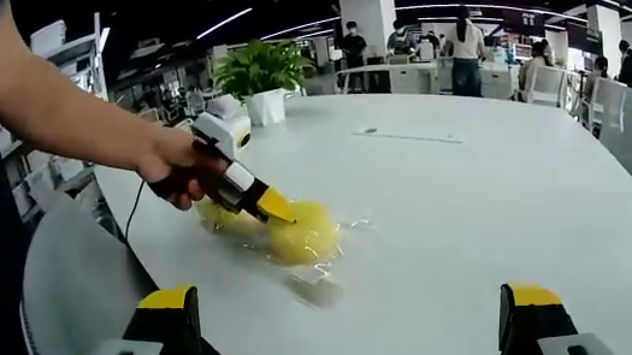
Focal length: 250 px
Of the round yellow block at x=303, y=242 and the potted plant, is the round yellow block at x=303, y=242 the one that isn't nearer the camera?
no
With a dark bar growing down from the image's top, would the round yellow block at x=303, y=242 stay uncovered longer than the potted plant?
yes
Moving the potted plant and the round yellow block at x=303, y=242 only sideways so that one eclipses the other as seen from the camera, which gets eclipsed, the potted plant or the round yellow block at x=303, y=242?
the potted plant
